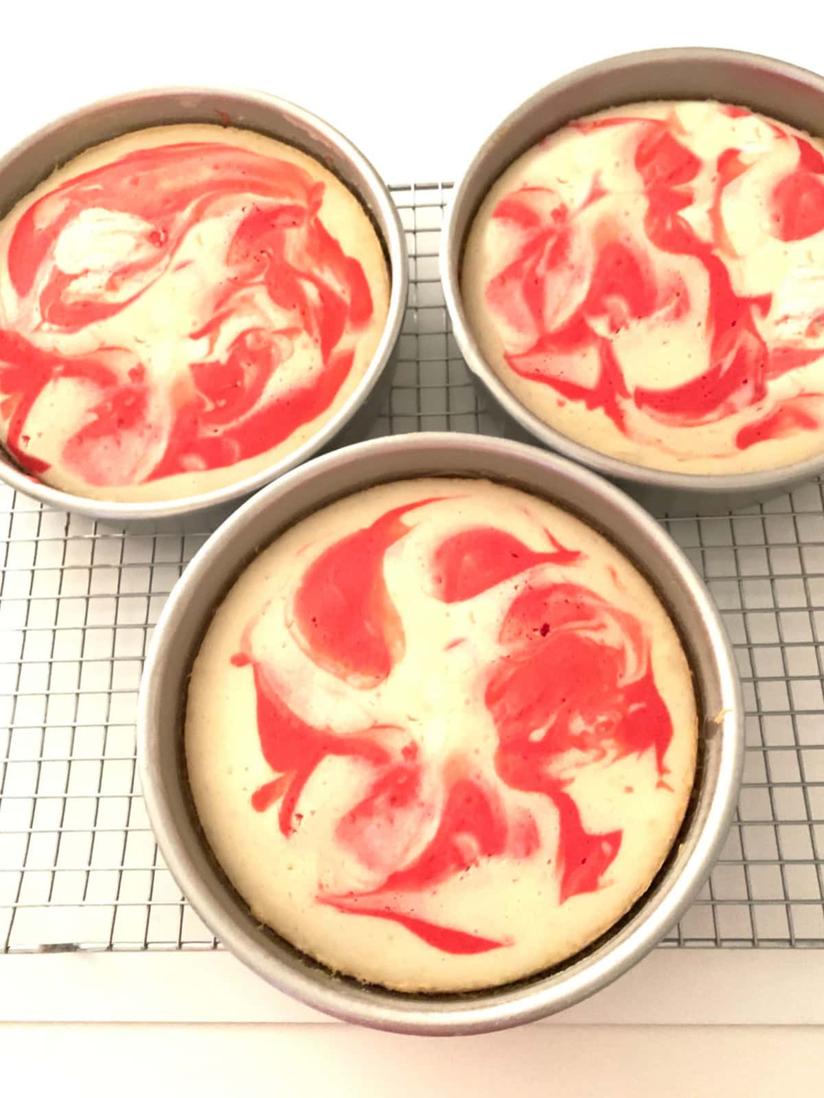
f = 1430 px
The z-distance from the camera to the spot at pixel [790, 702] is 22.4 inches.
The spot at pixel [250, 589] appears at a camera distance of 21.3 inches.
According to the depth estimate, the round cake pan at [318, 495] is 21.5 inches from the camera.
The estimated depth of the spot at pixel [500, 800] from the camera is 20.0 inches.
